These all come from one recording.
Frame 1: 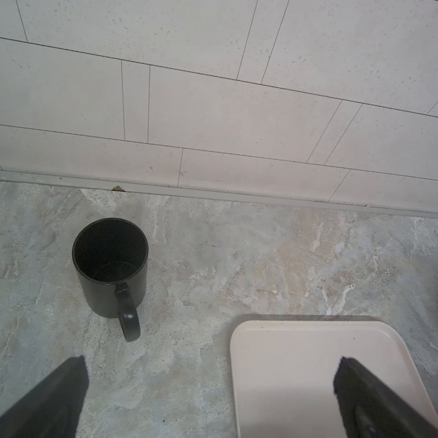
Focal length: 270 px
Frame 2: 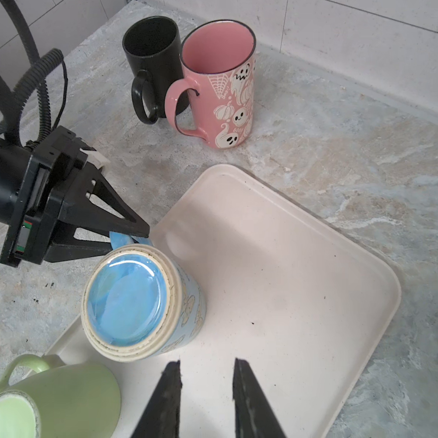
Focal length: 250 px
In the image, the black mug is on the left.
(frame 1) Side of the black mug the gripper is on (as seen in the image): right
